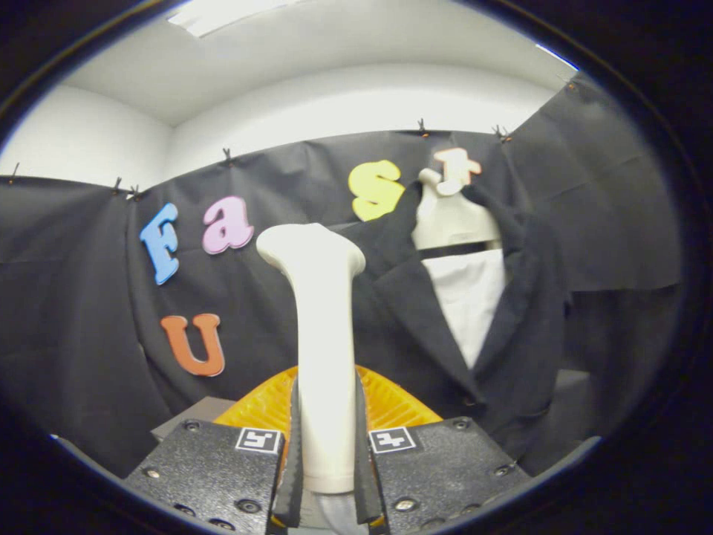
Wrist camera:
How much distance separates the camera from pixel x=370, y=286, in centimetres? approx. 26.7 centimetres
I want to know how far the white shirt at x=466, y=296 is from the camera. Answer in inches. approx. 10.5 inches
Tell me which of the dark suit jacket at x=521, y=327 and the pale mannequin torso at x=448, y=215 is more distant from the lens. the pale mannequin torso
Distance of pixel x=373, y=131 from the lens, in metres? approx. 0.767 metres
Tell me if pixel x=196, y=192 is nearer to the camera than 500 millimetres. no
